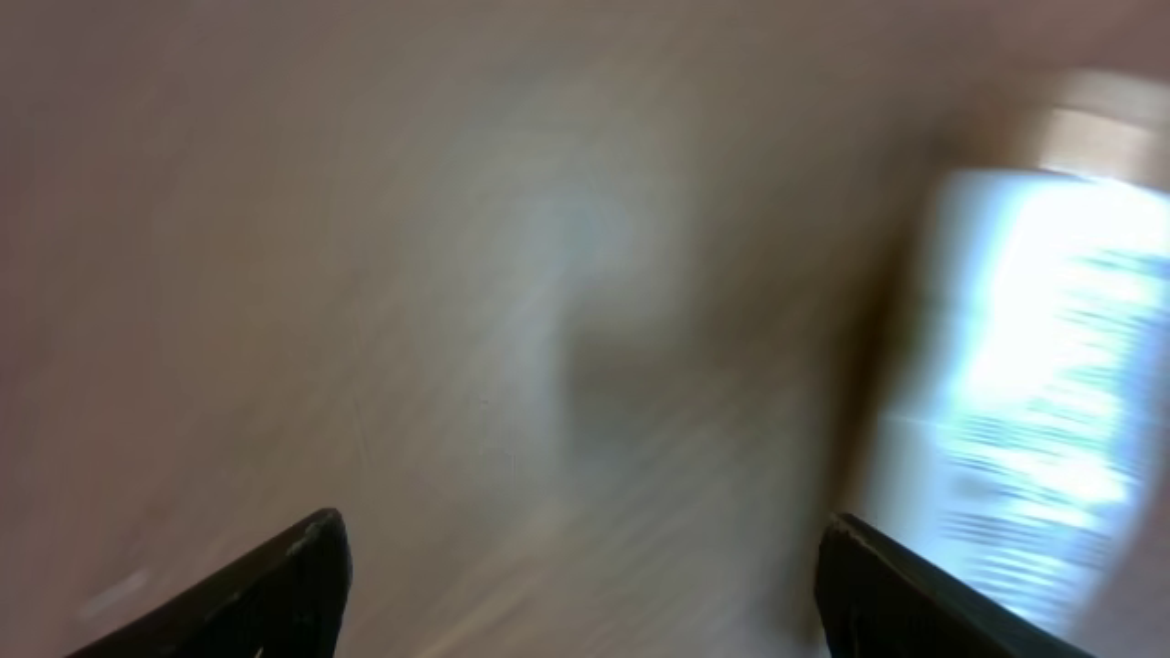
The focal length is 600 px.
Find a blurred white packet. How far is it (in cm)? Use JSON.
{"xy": [1024, 382], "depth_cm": 16.0}
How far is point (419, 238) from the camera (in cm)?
21.2
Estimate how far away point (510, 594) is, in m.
0.224
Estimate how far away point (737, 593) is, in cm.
21.1
